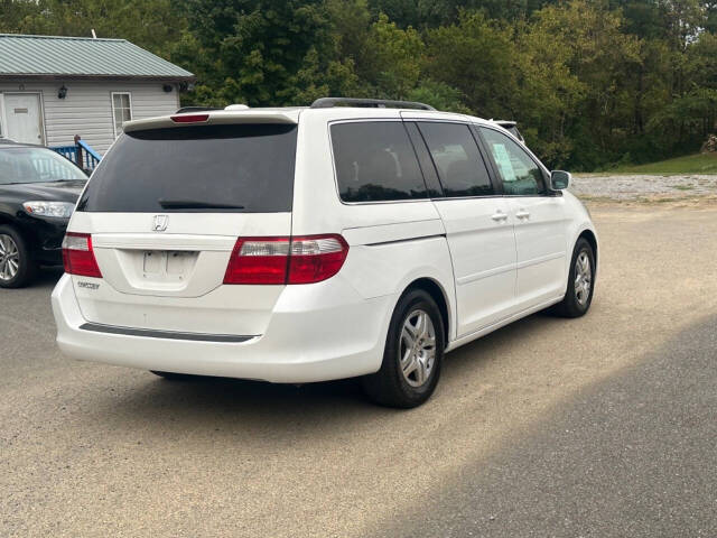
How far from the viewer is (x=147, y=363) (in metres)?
4.93

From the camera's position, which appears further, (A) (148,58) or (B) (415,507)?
(A) (148,58)

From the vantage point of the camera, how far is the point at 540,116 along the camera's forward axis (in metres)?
61.1

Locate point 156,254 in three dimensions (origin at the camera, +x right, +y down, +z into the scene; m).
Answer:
(-1.13, -0.08, 4.93)

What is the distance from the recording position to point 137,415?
5461 millimetres

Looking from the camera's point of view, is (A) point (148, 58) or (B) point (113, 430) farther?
(A) point (148, 58)

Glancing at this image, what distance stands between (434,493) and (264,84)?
35.9 m

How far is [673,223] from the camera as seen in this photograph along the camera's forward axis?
16.3 m

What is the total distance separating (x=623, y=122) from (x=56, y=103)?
171 ft

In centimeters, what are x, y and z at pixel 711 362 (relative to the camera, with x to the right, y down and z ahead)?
(253, 67, 633)

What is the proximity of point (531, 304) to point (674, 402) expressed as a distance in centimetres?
172

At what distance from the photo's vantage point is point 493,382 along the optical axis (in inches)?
237

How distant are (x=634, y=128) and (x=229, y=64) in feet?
126

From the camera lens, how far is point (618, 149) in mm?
65750

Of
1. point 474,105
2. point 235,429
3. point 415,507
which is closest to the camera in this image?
point 415,507

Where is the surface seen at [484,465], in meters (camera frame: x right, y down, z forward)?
(0.63, 0.99, 4.45)

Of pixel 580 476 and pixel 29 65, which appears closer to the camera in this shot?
pixel 580 476

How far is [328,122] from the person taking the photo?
5098mm

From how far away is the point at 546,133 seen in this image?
6494 cm

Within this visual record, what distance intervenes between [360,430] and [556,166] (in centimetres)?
6073

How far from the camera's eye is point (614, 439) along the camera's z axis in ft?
15.6

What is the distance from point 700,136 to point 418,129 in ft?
208

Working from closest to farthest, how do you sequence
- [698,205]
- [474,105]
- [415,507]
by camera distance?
1. [415,507]
2. [698,205]
3. [474,105]
